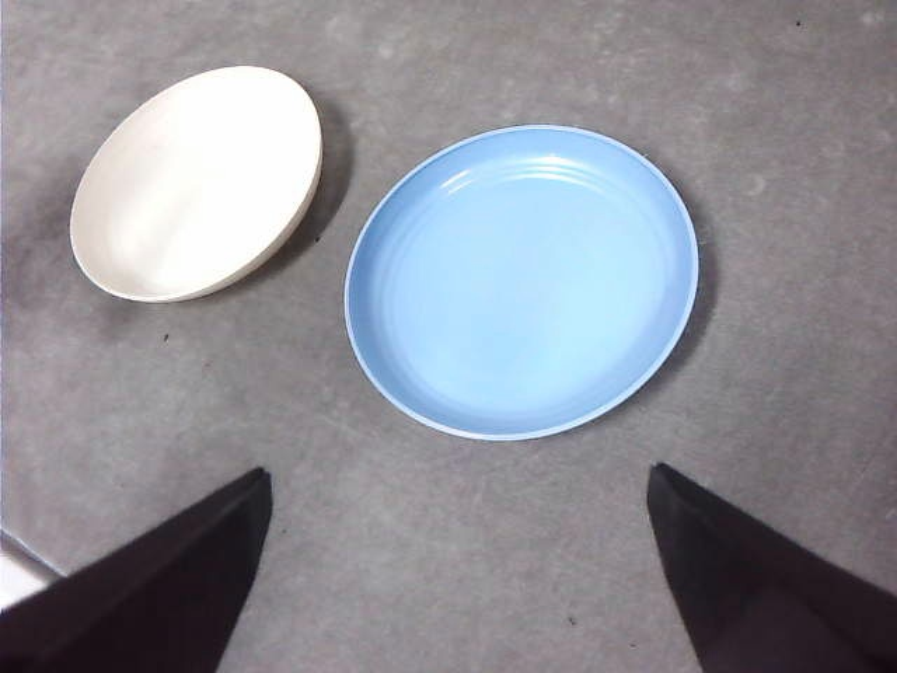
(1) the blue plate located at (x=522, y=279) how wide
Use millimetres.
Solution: 197 millimetres
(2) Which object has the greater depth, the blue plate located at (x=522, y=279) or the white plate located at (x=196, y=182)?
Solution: The white plate
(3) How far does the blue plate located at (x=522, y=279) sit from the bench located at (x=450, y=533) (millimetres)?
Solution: 149 millimetres
